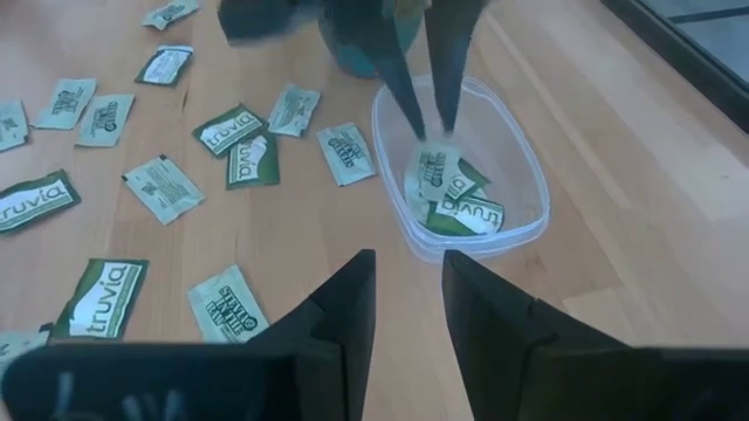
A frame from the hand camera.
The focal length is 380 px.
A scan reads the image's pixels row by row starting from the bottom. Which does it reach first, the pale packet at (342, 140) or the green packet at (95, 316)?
the green packet

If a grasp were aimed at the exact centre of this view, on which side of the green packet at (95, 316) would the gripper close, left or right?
right

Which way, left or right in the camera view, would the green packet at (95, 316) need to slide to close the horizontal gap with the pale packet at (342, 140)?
right

